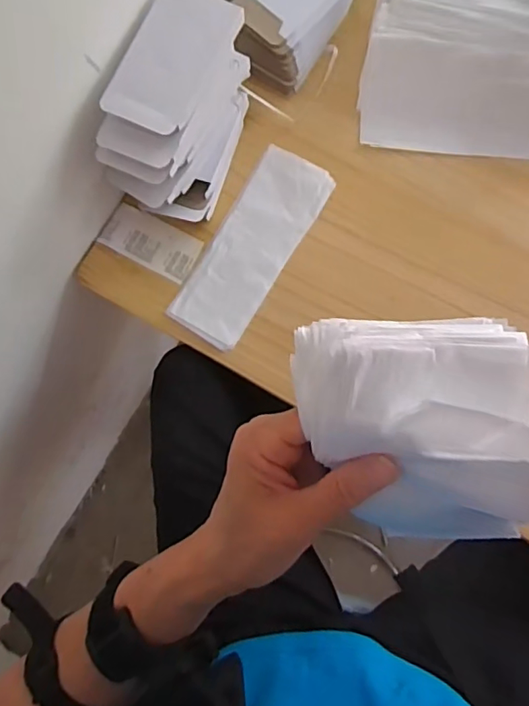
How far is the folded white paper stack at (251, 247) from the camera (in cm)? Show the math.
Edges: (308, 161), (199, 337)
Actual span: about 24.9 cm
Apparent span = sqrt((308 - 199)^2 + (337 - 161)^2) = 207 px
Focal length: about 530 px
Depth = focal length * actual span / apparent span = 530 * 24.9 / 207 = 63.8 cm
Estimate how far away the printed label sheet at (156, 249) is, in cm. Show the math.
Edges: (107, 221), (194, 266)
Actual span: about 12.1 cm
Apparent span = sqrt((194 - 107)^2 + (266 - 221)^2) = 98 px
Depth = focal length * actual span / apparent span = 530 * 12.1 / 98 = 65.4 cm
